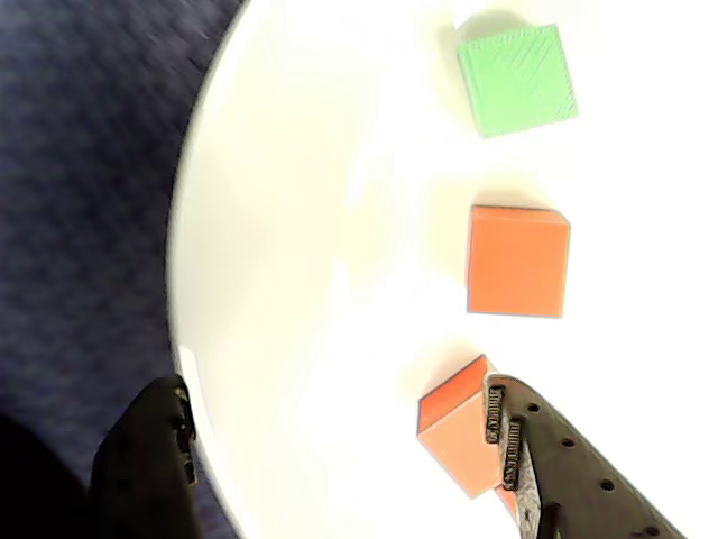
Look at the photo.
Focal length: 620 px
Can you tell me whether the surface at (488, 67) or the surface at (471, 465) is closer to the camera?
surface at (488, 67)

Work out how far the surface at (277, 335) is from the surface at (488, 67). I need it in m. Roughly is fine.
0.08

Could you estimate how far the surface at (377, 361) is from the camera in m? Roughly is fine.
0.16

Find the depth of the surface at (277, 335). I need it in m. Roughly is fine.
0.15

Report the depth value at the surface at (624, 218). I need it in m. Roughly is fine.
0.15

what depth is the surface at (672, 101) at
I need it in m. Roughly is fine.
0.14

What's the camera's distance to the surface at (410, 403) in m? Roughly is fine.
0.16

